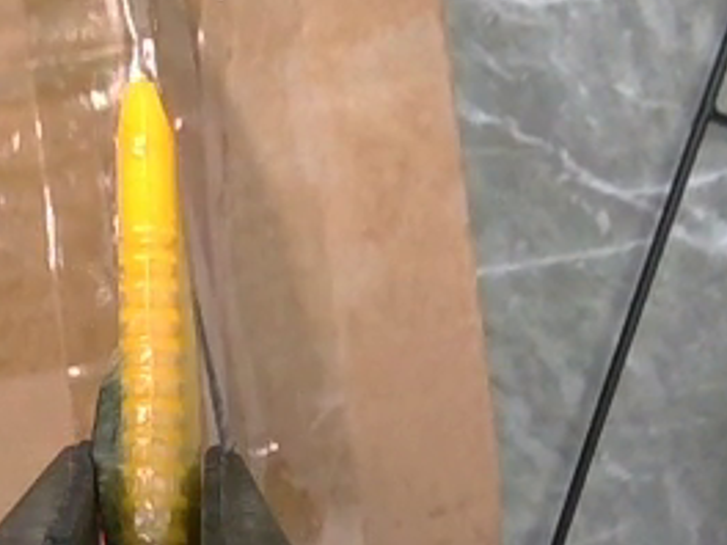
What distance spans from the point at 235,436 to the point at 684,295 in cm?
31.5

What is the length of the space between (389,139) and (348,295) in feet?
0.09

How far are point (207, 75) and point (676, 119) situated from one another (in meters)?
0.31

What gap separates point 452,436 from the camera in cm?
19.9

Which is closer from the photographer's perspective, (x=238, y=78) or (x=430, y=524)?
(x=238, y=78)

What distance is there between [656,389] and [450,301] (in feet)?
0.97

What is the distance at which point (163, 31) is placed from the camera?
0.17 m

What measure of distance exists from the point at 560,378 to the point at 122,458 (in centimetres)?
34.4

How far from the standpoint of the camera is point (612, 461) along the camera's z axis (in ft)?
1.54

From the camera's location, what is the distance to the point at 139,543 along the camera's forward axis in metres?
0.12

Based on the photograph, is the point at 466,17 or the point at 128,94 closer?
the point at 128,94

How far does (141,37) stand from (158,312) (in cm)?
5.6

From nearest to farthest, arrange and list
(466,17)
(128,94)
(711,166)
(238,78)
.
1. (128,94)
2. (238,78)
3. (466,17)
4. (711,166)

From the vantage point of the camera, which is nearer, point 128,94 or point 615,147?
point 128,94

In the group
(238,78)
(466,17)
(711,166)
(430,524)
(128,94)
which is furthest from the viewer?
(711,166)

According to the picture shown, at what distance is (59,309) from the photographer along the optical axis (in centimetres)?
17.4

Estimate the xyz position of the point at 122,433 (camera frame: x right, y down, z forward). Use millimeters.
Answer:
(-29, 20, 129)

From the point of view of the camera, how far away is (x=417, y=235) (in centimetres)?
19.0

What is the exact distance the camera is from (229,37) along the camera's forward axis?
17.4cm

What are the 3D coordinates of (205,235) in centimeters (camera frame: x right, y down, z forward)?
(-2.6, -0.6, 17.8)

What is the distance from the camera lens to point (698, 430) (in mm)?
476

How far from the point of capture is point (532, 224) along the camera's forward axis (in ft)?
1.43

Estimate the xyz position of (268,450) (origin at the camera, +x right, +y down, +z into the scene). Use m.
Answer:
(-0.017, 0.031, 0.187)
